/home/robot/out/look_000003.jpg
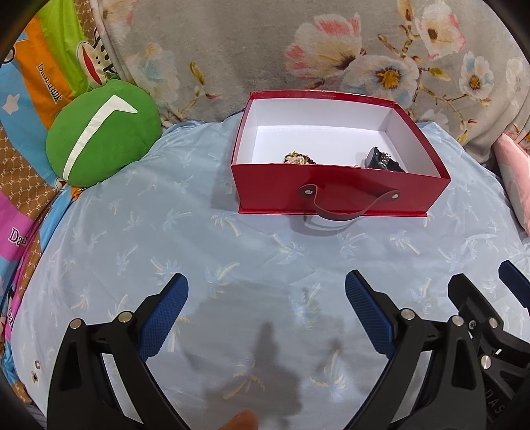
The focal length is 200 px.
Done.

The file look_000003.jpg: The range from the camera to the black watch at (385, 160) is 0.326 meters.
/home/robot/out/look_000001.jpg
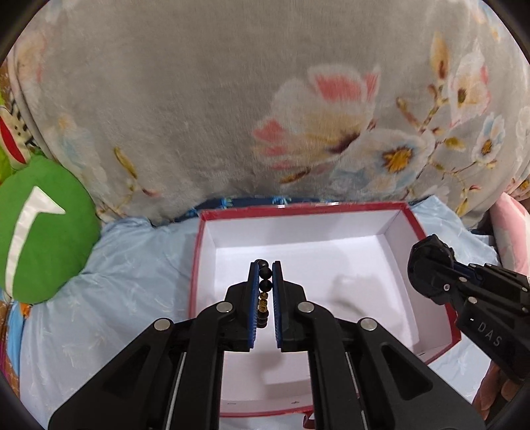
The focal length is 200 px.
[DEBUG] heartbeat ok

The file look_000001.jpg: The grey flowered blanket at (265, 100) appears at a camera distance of 0.225 meters.
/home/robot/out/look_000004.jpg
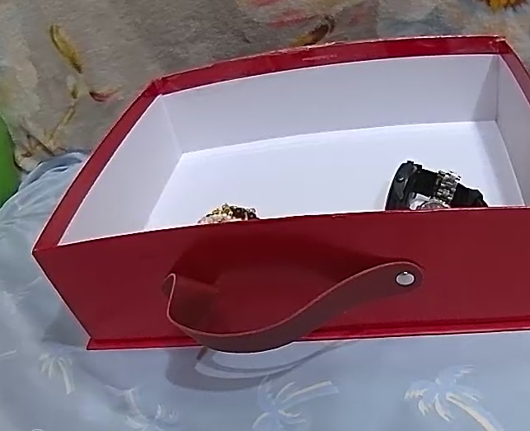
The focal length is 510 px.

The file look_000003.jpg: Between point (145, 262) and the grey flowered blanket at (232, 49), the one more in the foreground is point (145, 262).
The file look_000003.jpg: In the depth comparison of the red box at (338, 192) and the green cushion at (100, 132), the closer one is the red box.
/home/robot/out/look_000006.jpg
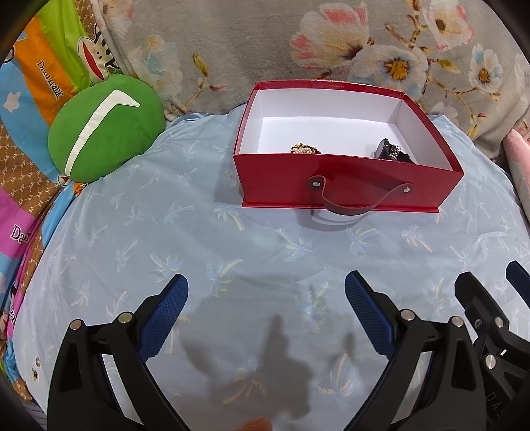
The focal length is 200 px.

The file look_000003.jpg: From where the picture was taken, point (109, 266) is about 0.240 meters away.
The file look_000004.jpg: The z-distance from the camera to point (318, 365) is 0.285 meters.
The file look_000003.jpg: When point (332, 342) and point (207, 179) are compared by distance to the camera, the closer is point (332, 342).
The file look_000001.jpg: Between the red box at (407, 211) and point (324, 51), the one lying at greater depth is the red box at (407, 211).
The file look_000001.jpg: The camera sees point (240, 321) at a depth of 0.070 meters.
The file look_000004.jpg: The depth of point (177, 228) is 0.272 meters.
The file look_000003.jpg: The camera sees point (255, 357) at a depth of 0.168 meters.
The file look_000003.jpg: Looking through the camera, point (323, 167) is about 0.224 meters away.
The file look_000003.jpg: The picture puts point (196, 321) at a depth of 0.195 meters.
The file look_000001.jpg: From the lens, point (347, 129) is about 0.264 meters away.
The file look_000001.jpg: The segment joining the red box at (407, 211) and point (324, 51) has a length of 0.271 meters.
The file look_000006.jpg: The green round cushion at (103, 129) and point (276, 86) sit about 0.437 meters from each other.
